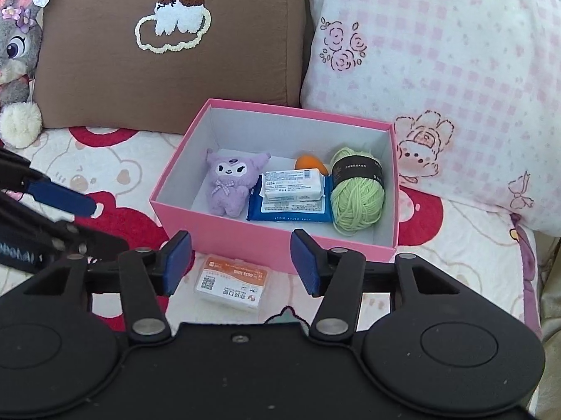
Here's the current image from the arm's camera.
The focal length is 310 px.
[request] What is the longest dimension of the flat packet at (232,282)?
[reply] ~8.1 centimetres.
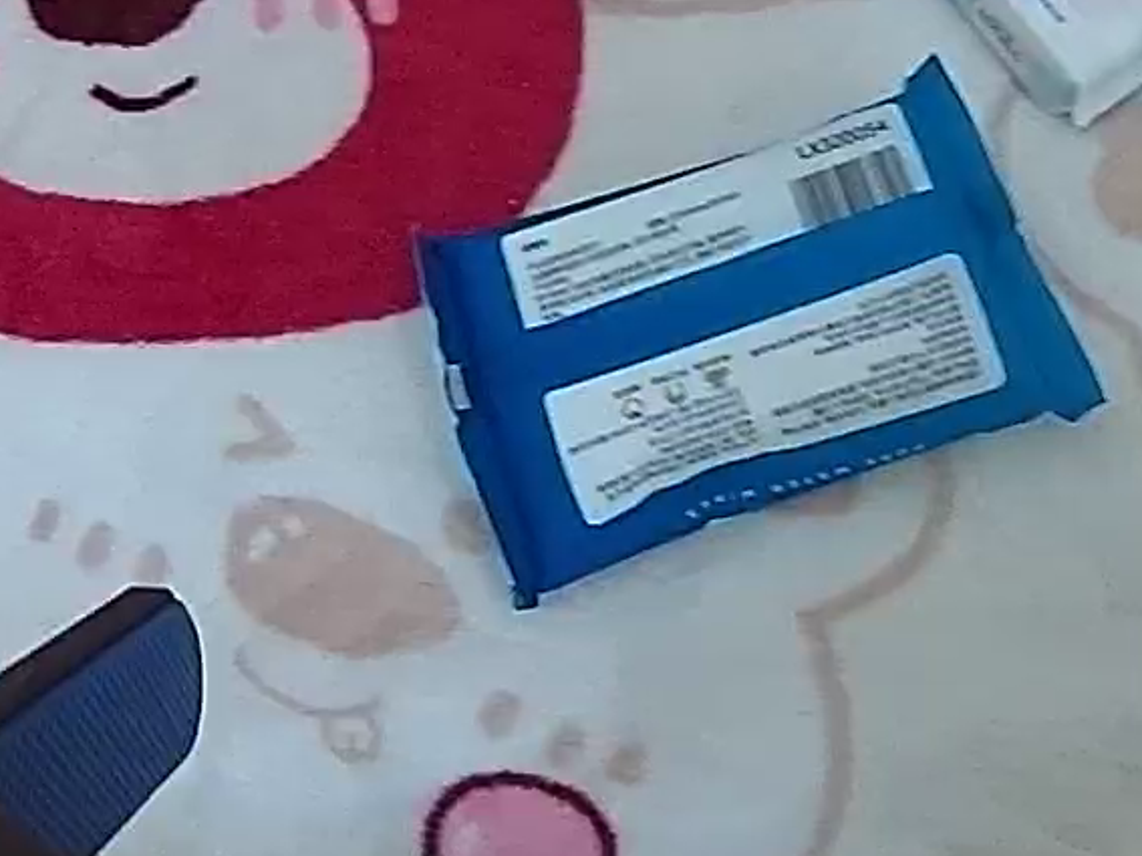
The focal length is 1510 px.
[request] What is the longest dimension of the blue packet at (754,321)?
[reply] ~12.5 centimetres.
